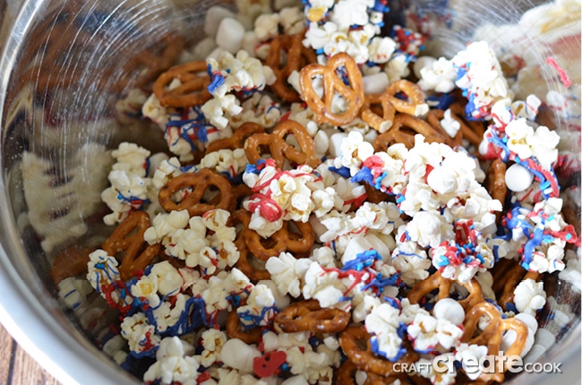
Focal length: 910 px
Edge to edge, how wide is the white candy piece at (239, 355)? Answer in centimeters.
1.6
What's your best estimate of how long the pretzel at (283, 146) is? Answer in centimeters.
4.5
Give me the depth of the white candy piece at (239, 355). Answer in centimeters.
51.3
